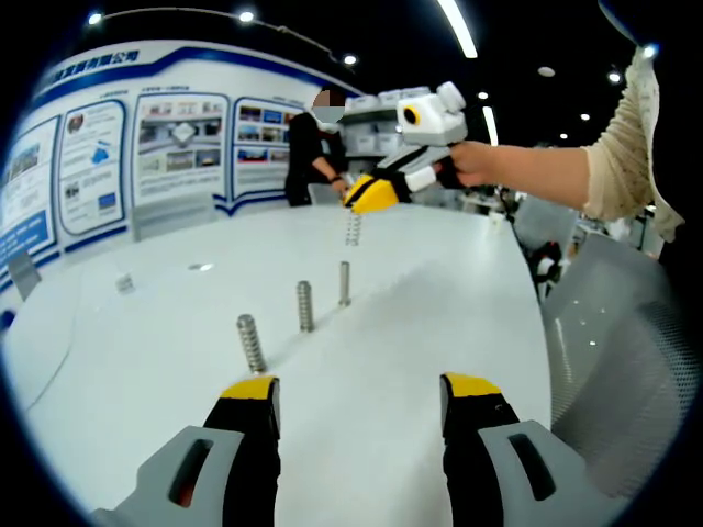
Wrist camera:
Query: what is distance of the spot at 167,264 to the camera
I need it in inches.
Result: 16.5in
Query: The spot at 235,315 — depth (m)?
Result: 0.266m
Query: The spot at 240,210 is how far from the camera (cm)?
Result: 208.7cm
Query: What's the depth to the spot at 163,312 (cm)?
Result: 24.7cm
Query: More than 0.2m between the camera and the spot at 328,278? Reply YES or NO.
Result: YES
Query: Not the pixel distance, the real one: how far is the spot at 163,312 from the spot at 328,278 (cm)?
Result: 27.4cm
